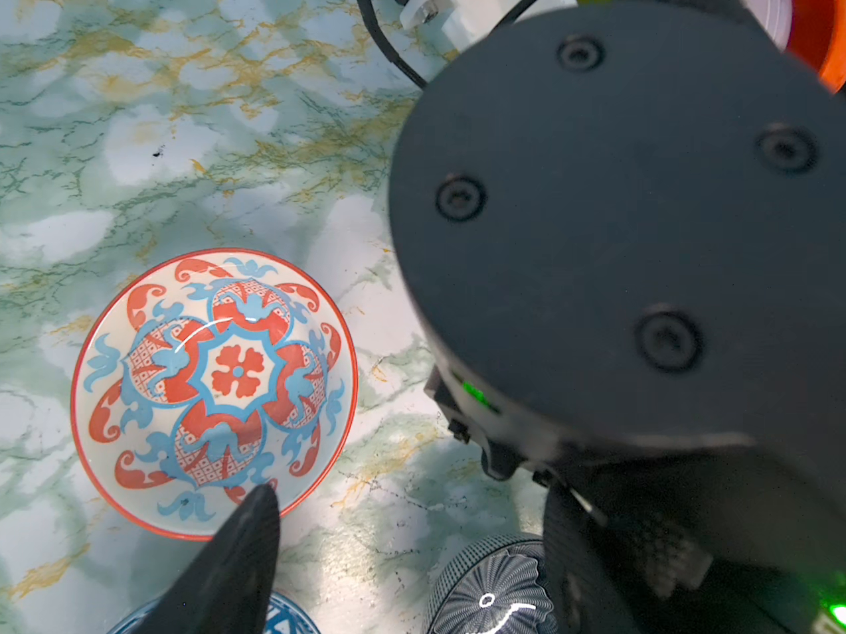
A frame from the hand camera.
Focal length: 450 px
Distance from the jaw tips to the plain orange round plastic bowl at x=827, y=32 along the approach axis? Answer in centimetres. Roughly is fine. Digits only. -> 21
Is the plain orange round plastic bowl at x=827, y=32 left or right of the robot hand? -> right
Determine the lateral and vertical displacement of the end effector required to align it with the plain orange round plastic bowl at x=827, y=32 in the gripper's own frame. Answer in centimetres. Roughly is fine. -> 24 right, 8 up
